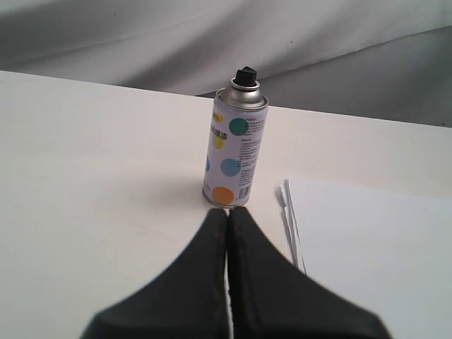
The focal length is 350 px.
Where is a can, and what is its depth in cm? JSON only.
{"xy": [234, 151], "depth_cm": 37.5}
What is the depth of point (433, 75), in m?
0.954
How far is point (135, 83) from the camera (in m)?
0.932
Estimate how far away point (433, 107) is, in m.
1.007
